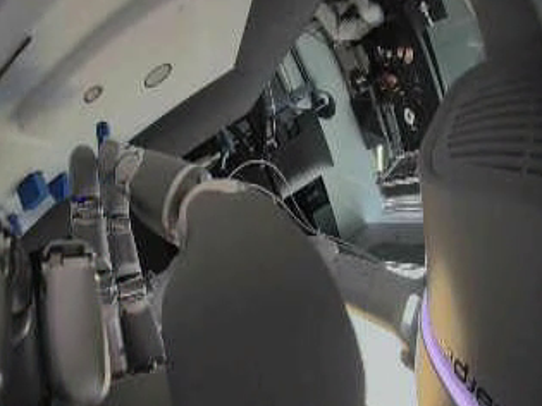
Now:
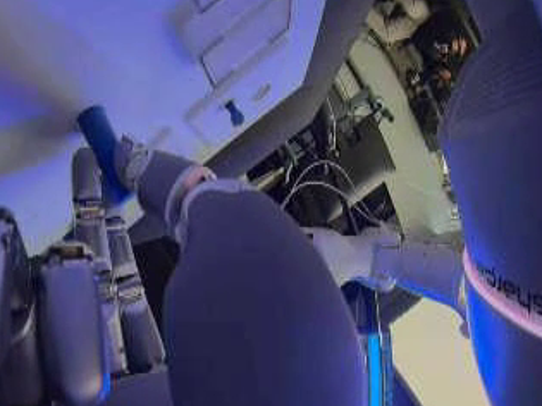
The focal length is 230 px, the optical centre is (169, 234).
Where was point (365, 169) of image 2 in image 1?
[303, 161]
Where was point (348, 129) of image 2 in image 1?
[288, 121]
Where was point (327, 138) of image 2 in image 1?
[265, 129]
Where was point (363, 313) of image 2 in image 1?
hidden
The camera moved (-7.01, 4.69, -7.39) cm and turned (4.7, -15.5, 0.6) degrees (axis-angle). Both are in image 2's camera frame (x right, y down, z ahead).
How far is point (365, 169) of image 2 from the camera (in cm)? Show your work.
Match in image 1: (303, 161)
Lens distortion: too large to triangulate
Estimated depth ~ 112.6 cm
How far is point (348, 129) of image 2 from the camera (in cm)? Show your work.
Match in image 1: (288, 121)
Lens distortion: too large to triangulate
Estimated depth ~ 119.2 cm
